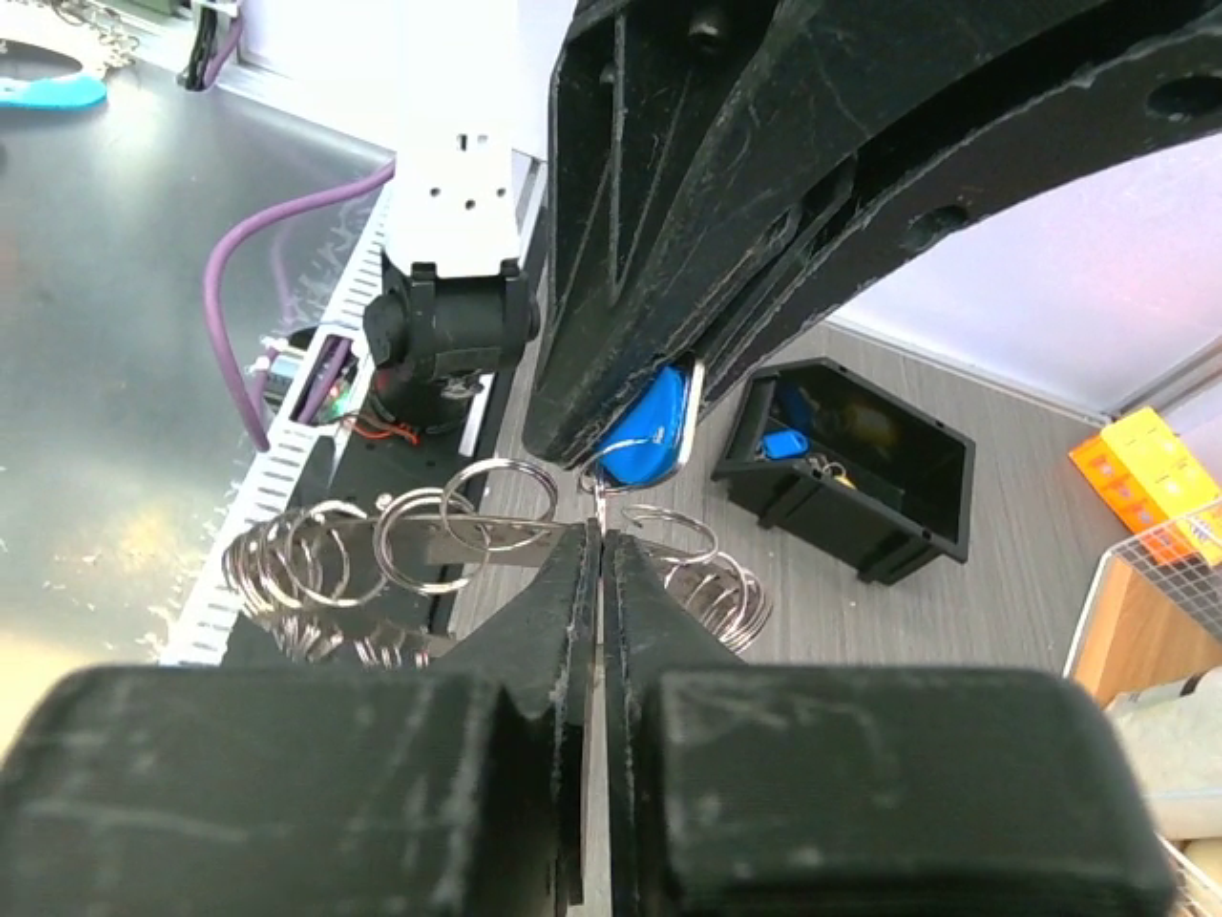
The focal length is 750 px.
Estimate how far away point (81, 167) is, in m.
0.53
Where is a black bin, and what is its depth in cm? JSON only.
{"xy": [913, 478], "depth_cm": 62.0}
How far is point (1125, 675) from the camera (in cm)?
59.8
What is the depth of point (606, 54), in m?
0.13
